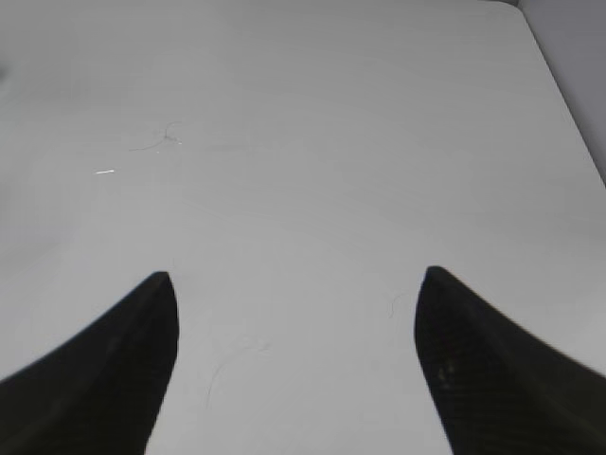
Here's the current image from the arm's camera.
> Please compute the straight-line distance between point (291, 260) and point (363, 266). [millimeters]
About 57 mm apart.
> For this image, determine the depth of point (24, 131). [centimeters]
Roughly 44.7 cm.
